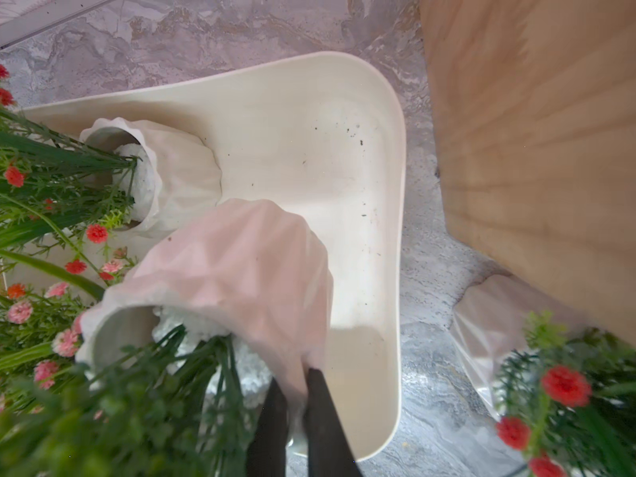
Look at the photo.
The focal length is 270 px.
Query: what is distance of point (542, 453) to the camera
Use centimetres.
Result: 9.9cm.
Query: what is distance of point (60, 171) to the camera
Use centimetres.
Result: 15.6cm.
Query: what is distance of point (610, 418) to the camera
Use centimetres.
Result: 12.4cm.
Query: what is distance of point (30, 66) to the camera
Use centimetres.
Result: 28.1cm.
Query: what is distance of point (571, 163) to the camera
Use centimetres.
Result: 7.8cm.
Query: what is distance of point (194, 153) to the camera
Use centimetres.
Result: 21.7cm.
